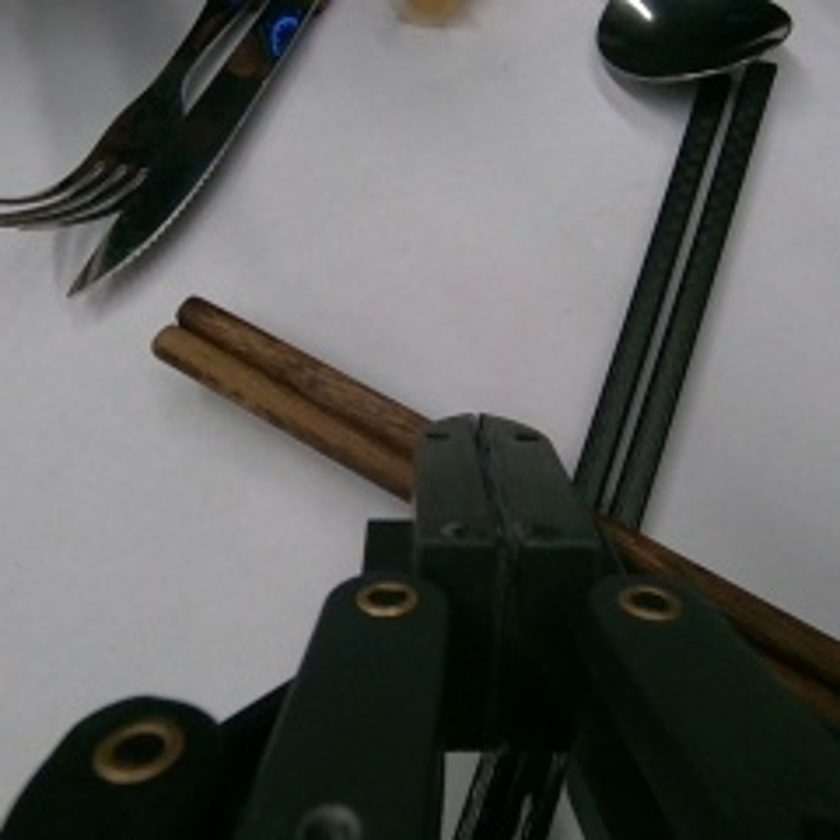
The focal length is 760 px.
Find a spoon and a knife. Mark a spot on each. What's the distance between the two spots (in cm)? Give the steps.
Spoon: pixel (670, 40), depth ~ 16.1 cm
Knife: pixel (180, 173), depth ~ 17.0 cm
Offset across the image ~ 11.0 cm
Depth offset = 17.0 - 16.1 = 0.9 cm
Distance = sqrt(offset across the image**2 + depth offset**2) = sqrt(11.0**2 + 0.9**2) = 11.0 cm
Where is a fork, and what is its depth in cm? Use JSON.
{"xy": [92, 190], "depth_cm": 17.4}
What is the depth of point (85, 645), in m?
0.12
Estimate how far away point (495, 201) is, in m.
0.16
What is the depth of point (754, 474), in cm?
12.0
